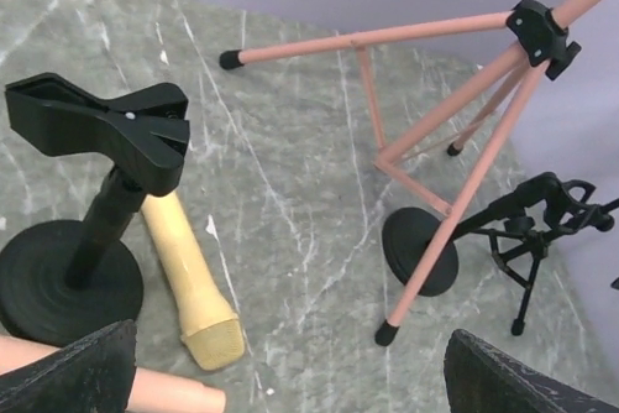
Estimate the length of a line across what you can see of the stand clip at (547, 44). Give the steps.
True size ≈ 6.6 cm
Endpoints: (516, 6), (565, 67)
Size in pixels = sqrt((565 - 516)^2 + (67 - 6)^2) = 78 px
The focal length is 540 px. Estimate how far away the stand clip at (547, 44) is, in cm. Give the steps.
Distance from the camera = focal length * true size / size in pixels = 540 * 6.6 / 78 = 45.7 cm
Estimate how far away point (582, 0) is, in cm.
42.8
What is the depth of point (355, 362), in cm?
54.4
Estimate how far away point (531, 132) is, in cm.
91.5
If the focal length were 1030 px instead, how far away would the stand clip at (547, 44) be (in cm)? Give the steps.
Distance from the camera = focal length * true size / size in pixels = 1030 * 6.6 / 78 = 87.2 cm
